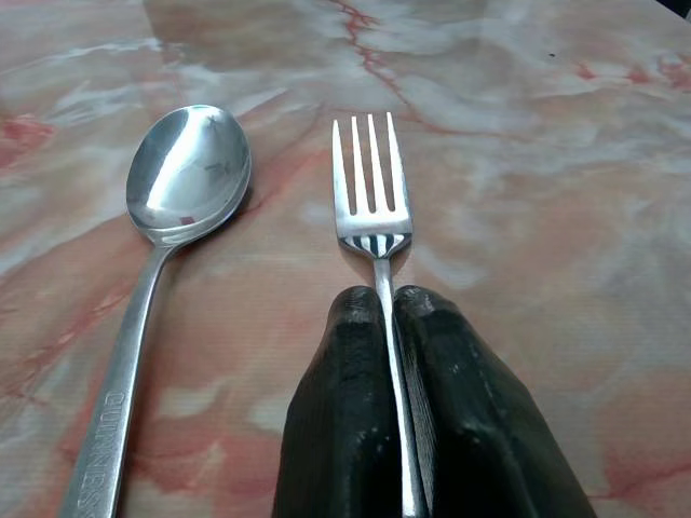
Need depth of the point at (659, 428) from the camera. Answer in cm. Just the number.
9.3
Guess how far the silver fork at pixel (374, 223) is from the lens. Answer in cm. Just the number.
13.5
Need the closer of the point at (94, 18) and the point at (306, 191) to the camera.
point at (306, 191)
